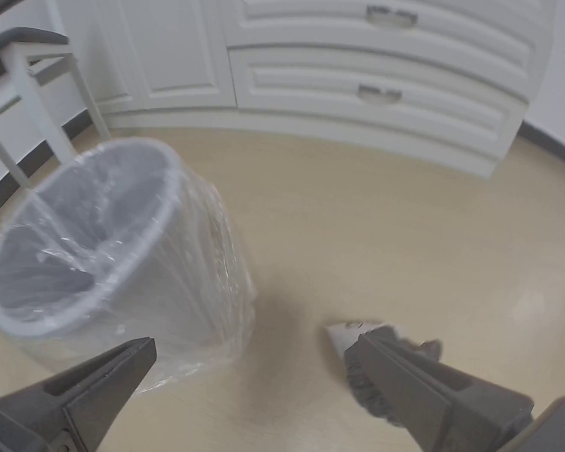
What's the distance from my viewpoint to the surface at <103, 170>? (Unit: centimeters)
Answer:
21.1 cm
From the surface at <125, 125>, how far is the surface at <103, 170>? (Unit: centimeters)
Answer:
85.2 cm
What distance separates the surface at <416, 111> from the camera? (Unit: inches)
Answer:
19.5 in
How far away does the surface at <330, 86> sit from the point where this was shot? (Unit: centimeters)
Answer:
51.9 cm
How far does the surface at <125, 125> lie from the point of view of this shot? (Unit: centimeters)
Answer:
79.8 cm
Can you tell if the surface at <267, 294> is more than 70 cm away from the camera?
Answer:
Nope
